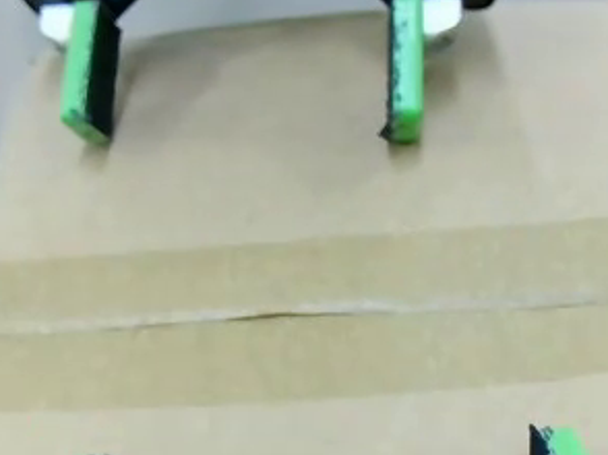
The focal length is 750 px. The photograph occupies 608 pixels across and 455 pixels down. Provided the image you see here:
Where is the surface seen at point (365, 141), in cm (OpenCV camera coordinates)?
(1.8, -2.5, 22.1)

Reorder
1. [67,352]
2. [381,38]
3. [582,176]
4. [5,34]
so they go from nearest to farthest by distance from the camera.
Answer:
1. [67,352]
2. [582,176]
3. [381,38]
4. [5,34]

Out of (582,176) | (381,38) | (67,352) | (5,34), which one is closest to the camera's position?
(67,352)

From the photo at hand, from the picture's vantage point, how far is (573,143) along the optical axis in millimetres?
214

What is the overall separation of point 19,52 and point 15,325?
0.33m

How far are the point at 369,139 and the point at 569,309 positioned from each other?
7.8 cm

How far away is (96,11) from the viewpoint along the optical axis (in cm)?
21.2

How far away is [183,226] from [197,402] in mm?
50

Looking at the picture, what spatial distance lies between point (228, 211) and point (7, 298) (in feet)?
0.21

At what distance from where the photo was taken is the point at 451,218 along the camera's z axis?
0.20 m

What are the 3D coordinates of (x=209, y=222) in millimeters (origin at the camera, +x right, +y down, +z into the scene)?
(-25, -2, 202)

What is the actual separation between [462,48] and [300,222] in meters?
0.09

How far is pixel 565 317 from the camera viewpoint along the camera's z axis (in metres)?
0.18

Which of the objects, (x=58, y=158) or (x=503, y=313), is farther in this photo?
(x=58, y=158)

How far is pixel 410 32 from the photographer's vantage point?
0.674 ft

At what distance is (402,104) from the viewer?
203mm

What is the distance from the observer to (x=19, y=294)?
0.587ft

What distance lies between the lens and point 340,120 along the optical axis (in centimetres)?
22.8

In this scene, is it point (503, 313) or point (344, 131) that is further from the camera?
point (344, 131)

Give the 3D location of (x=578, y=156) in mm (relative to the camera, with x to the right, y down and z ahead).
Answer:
(80, -22, 211)

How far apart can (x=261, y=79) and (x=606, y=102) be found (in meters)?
0.11

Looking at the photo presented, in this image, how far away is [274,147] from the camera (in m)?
0.22

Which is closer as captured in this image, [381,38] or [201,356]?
[201,356]
